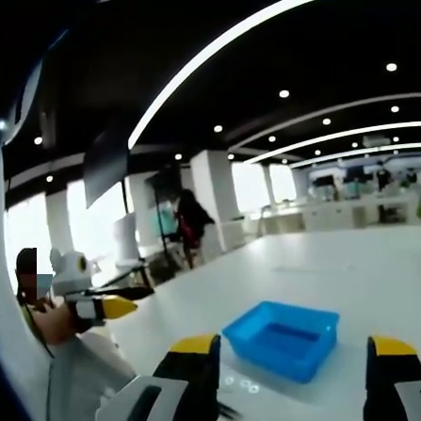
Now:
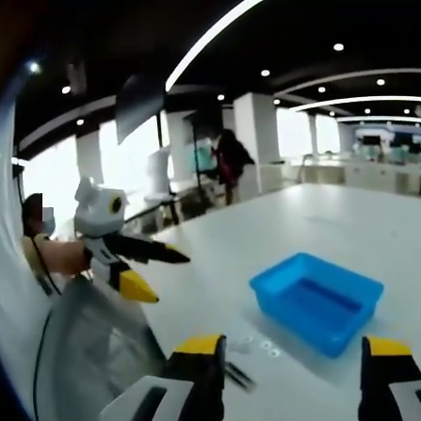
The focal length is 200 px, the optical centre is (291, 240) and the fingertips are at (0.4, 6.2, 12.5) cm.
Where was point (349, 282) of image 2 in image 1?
[310, 318]
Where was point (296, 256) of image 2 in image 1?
[260, 305]
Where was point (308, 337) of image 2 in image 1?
[280, 370]
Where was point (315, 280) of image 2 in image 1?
[280, 322]
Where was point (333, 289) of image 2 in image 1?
[298, 327]
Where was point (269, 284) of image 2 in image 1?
[240, 332]
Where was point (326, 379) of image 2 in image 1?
[302, 401]
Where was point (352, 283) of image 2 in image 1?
[312, 319]
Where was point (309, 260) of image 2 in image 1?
[272, 306]
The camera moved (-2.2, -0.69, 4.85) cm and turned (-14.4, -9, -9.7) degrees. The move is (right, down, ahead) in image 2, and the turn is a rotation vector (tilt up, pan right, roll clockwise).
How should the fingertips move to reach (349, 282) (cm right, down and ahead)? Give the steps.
In image 1: (310, 318)
Lens distortion: too large to triangulate
Depth ≈ 29.9 cm
Right of the camera ≈ 9.1 cm
Down from the camera ≈ 6.4 cm
From the fingertips = (right, down, depth) − fingertips = (9.1, 6.4, 29.9) − (0.4, 6.2, 12.5) = (8.7, 0.2, 17.4) cm
Between the fingers? no
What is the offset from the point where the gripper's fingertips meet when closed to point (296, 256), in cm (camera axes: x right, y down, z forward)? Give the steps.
In image 1: (260, 305)
Lens distortion: too large to triangulate
Depth ≈ 35.8 cm
Right of the camera = (x − centre x) × depth ÷ focal length = (296 − 291) × 35.8 ÷ 200 = 0.9 cm
Down from the camera = (y − centre y) × depth ÷ focal length = (256 − 240) × 35.8 ÷ 200 = 2.9 cm
From the fingertips = (right, down, depth) − fingertips = (0.9, 2.9, 35.8) − (0.4, 6.2, 12.5) = (0.5, -3.3, 23.3) cm
Between the fingers? no
